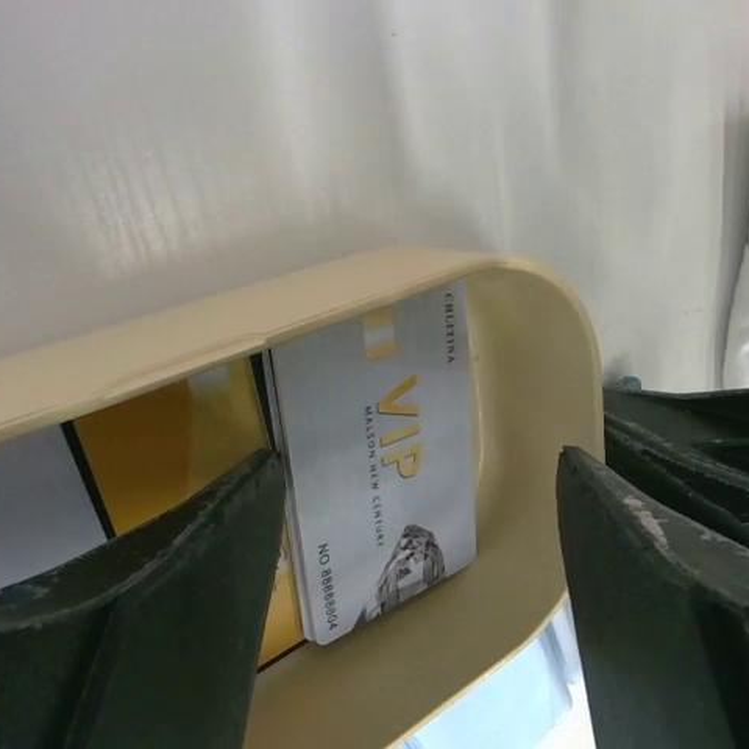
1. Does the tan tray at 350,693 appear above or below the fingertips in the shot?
Below
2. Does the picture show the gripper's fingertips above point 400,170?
No
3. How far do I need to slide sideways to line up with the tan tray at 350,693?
Left by 0.6 in
